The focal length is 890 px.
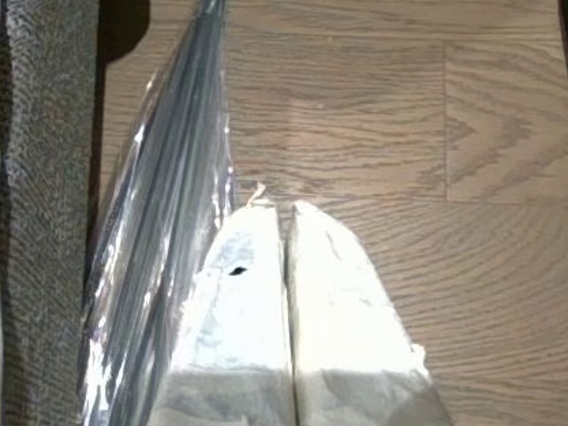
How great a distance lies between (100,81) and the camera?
2.271 ft

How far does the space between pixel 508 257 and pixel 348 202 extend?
0.411 feet

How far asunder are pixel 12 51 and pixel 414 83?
16.52 inches

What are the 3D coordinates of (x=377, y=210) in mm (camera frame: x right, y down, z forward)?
(68, -1, 688)

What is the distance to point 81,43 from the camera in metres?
0.506

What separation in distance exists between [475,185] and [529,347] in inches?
5.05

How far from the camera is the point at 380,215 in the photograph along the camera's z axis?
68.7 centimetres

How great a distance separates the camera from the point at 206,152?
0.670 meters

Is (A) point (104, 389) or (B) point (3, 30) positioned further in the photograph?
(A) point (104, 389)

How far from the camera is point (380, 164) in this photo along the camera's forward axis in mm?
698

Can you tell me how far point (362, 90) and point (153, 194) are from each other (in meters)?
0.186

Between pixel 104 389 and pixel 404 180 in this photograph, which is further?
pixel 404 180

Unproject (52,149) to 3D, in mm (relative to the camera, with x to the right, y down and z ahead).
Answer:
(-111, -30, 420)

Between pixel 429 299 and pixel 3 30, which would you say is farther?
pixel 429 299

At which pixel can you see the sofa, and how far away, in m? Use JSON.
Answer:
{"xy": [37, 183], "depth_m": 0.385}

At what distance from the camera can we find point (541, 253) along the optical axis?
687mm

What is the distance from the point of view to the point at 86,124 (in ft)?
1.725

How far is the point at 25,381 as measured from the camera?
364 millimetres
